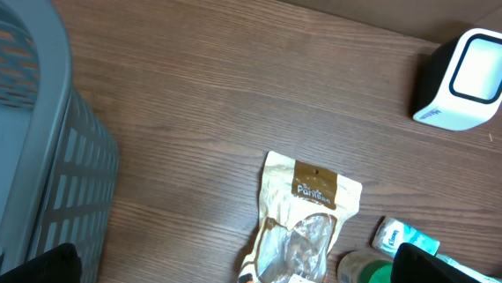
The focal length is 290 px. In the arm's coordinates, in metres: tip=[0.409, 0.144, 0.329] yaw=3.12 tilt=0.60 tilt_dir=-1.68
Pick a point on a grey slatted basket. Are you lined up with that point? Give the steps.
Grey slatted basket: pixel (29, 150)
Going straight down, the gripper lands at: (206, 214)
Gap right in the image ≈ -0.100 m
Gap up in the image ≈ 0.046 m
Image right, in the arm's axes = (cos(yaw), sin(yaw)) = (cos(3.12), sin(3.12)) = (-1.000, 0.022)
Image up, in the arm's axes = (-sin(yaw), cos(yaw)) = (-0.022, -1.000)
Move = gap right × image right + gap up × image up = -0.100 × (-1.000, 0.022) + 0.046 × (-0.022, -1.000) = (0.099, -0.048) m
New position = tip + move = (0.409, 0.144) + (0.099, -0.048) = (0.508, 0.096) m
Distance to move = √(0.099² + (-0.048)²) = 0.110 m
Lined up (within 0.02 m)? 0.110 ≥ 0.02, so no
